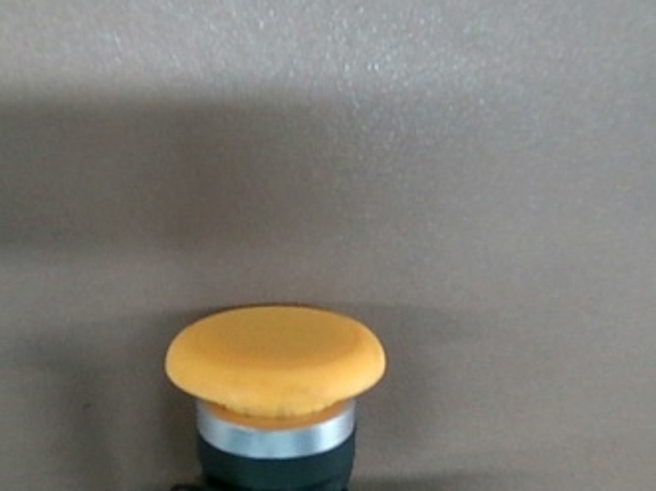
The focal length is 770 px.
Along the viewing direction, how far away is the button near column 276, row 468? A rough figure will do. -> I'd say 13 cm.
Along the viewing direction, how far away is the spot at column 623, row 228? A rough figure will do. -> I'd say 16 cm.
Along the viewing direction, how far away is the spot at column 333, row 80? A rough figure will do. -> I'd say 14 cm.
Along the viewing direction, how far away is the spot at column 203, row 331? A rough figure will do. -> I'd say 14 cm.
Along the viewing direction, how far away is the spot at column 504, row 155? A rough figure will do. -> I'd say 15 cm.
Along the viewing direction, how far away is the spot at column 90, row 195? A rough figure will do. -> I'd say 14 cm.
